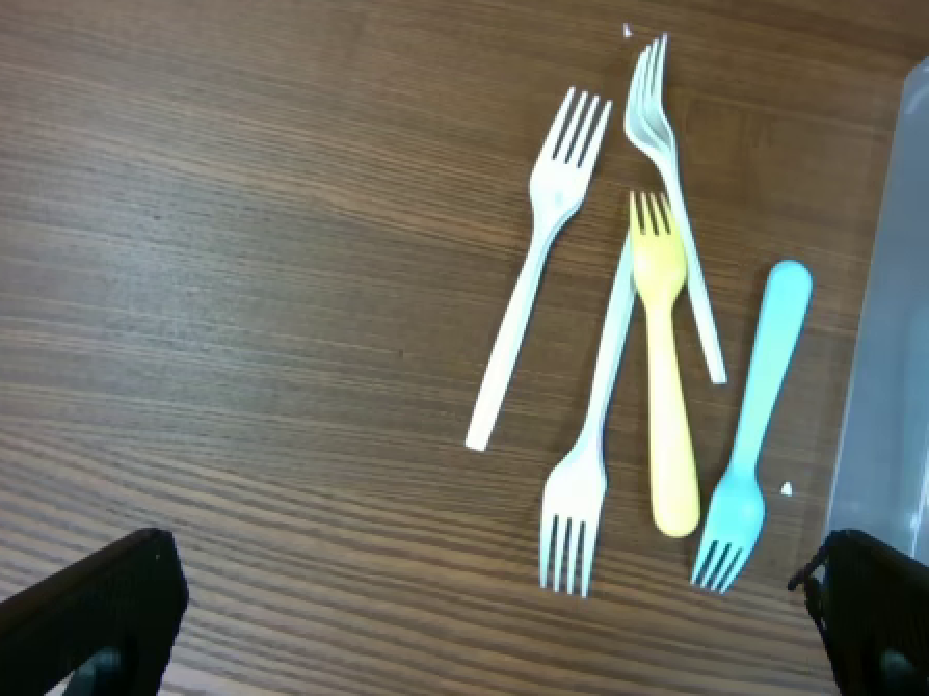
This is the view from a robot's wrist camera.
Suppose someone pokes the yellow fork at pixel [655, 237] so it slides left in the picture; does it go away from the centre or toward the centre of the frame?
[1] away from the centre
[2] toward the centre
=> [2]
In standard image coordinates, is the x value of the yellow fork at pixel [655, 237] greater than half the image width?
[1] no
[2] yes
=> [2]
